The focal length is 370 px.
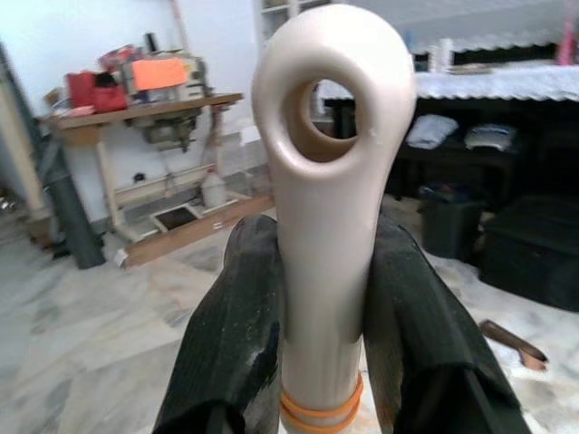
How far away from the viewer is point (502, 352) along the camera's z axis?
1.000 metres

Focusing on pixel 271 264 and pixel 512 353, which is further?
pixel 512 353

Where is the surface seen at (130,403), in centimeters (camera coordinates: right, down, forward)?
(-41.7, 49.1, 97.4)

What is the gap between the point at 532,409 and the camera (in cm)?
89.2

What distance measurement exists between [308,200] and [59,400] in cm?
123.1

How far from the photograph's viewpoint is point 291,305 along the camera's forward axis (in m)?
0.080

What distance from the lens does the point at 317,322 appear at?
3.14 inches

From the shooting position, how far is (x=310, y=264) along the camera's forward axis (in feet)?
0.240

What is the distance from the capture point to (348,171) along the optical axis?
64 millimetres

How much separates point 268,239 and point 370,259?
0.87 inches

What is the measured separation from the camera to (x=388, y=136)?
0.216 ft

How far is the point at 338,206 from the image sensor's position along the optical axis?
6.8 centimetres

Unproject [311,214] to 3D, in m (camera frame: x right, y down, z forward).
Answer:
(0.004, 0.000, 0.070)

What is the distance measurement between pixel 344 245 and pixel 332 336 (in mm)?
24

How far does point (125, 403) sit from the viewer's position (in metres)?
0.976

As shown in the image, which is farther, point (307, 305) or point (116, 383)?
point (116, 383)

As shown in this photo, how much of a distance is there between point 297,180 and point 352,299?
0.030m

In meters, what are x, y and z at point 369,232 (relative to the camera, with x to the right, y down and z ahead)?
(0.016, 0.003, 0.074)

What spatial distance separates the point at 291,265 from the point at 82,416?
114.2cm

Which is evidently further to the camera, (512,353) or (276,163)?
(512,353)

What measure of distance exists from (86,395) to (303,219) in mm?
1193
